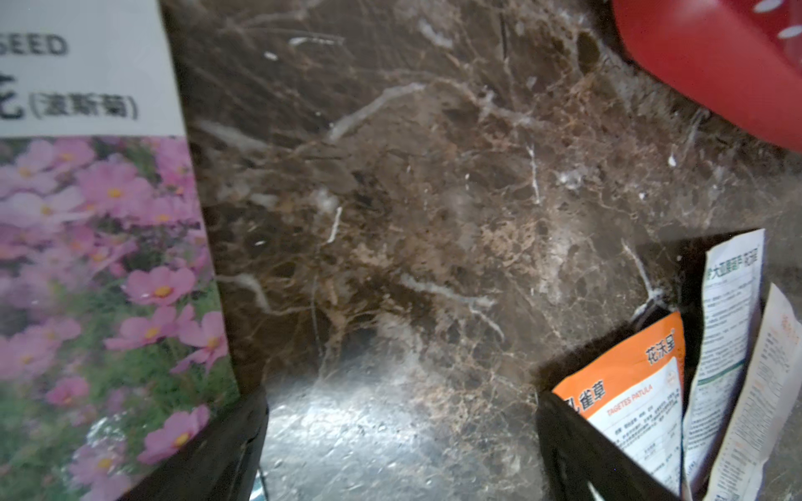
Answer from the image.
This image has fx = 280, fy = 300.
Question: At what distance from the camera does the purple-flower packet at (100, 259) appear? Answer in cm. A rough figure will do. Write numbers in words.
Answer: seven centimetres

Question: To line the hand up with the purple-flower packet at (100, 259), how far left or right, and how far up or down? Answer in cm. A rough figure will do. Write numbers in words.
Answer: left by eight centimetres, up by five centimetres

